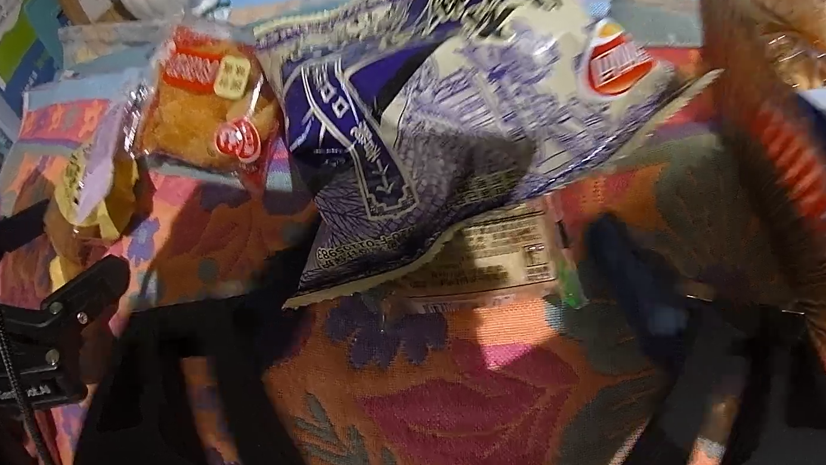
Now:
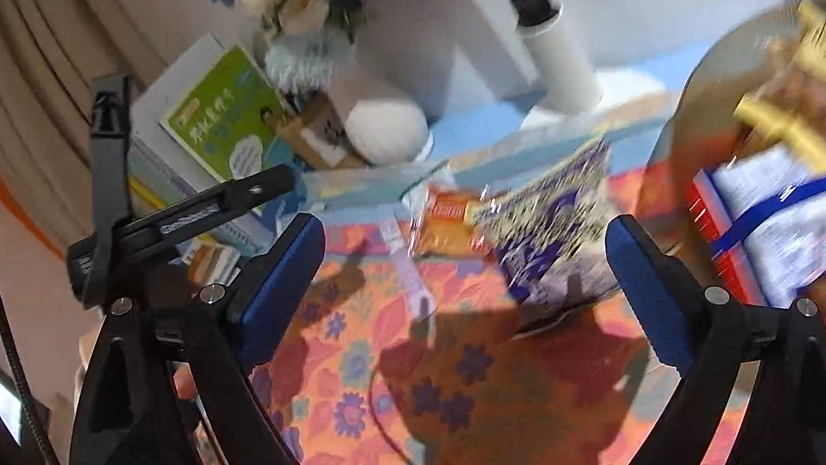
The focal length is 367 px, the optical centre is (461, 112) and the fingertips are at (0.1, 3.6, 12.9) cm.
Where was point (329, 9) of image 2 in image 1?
out of view
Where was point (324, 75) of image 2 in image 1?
out of view
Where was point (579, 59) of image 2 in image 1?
out of view
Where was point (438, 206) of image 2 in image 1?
[176, 59]
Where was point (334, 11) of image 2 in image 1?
out of view
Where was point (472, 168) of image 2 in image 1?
[266, 18]
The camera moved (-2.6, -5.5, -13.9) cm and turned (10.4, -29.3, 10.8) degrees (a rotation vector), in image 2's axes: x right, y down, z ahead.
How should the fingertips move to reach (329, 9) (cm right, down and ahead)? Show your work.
Same point in image 1: out of view, so can't triangulate
Depth ≈ 31.4 cm
Right of the camera ≈ -12.2 cm
Down from the camera ≈ -9.5 cm
From the fingertips = (right, down, depth) - fingertips = (-12.2, -9.5, 31.4) - (0.1, 3.6, 12.9) = (-12.3, -13.1, 18.5) cm
Is that point where the fingertips would close? no
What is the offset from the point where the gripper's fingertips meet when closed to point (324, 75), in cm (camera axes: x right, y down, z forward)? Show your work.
Same point in image 1: out of view, so can't triangulate
Depth ≈ 33.4 cm
Right of the camera ≈ -13.1 cm
Down from the camera ≈ -3.5 cm
From the fingertips = (right, down, depth) - fingertips = (-13.1, -3.5, 33.4) - (0.1, 3.6, 12.9) = (-13.2, -7.1, 20.5) cm
Is that point where the fingertips would close? no
